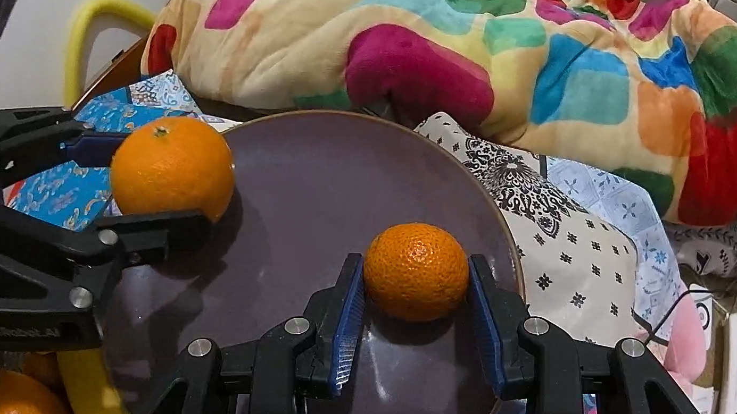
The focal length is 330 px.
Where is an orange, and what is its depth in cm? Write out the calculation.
Location: (415, 265)
Edge pixels: (363, 272), (468, 272)
Span in pixels = 468 - 363 = 105 px
Actual span ≈ 3.5 cm
Depth = focal length · actual span / span in pixels = 330 · 3.5 / 105 = 11.0 cm
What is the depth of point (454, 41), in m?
0.330
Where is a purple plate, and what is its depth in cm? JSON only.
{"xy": [323, 181], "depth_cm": 16.5}
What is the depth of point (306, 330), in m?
0.072
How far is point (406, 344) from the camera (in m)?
0.117
